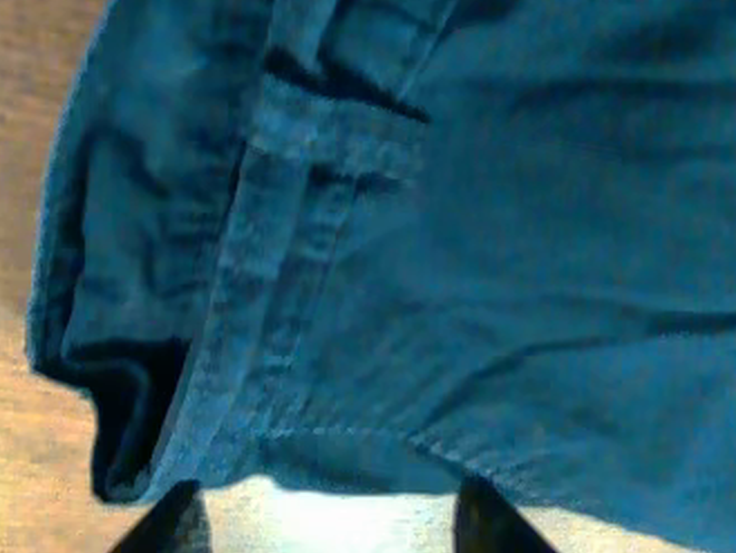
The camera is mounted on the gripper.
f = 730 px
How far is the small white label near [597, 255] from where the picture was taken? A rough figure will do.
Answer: No small white label in view, so I can't say.
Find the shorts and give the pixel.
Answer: [629, 191]
